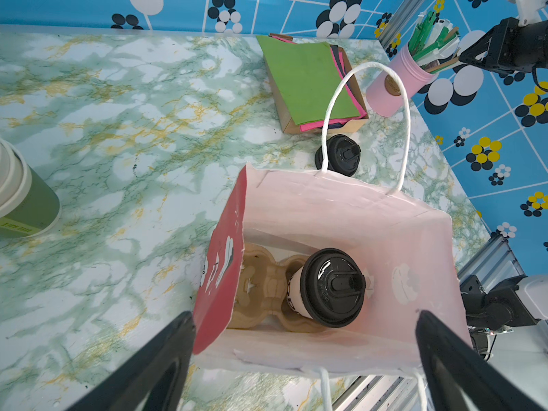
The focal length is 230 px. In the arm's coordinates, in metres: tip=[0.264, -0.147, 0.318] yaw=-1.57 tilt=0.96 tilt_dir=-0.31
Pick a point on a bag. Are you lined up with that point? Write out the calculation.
Bag: at (335, 213)
Where the gripper would land if it went straight down: (221, 309)
Gap right in the image ≈ 0.091 m
Gap up in the image ≈ 0.093 m
Image right, in the arm's axes = (cos(yaw), sin(yaw)) = (cos(-1.57), sin(-1.57)) = (0.001, -1.000)
Image up, in the arm's axes = (-sin(yaw), cos(yaw)) = (1.000, 0.001)
Move = gap right * image right + gap up * image up = 0.091 * (0.001, -1.000) + 0.093 * (1.000, 0.001) = (0.093, -0.091) m
Goal = tip + move = (0.264, -0.147) + (0.093, -0.091) = (0.357, -0.238) m
Distance to move = sqrt(0.093^2 + (-0.091)^2) = 0.130 m
Lined up (within 0.02 m)? 0.130 >= 0.02, so no
